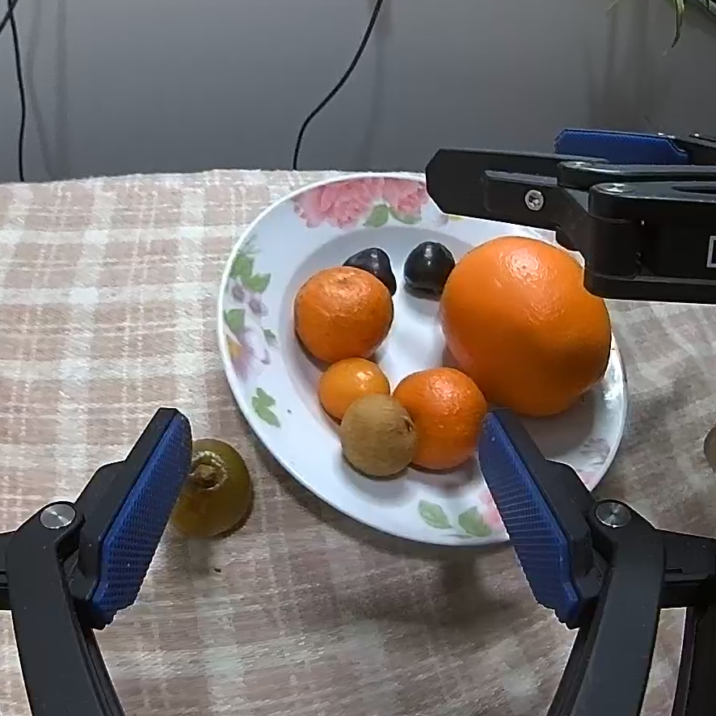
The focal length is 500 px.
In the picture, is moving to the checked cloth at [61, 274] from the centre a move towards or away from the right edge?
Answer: away from
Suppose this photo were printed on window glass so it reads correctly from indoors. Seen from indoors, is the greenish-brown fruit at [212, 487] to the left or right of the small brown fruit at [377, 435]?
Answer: left
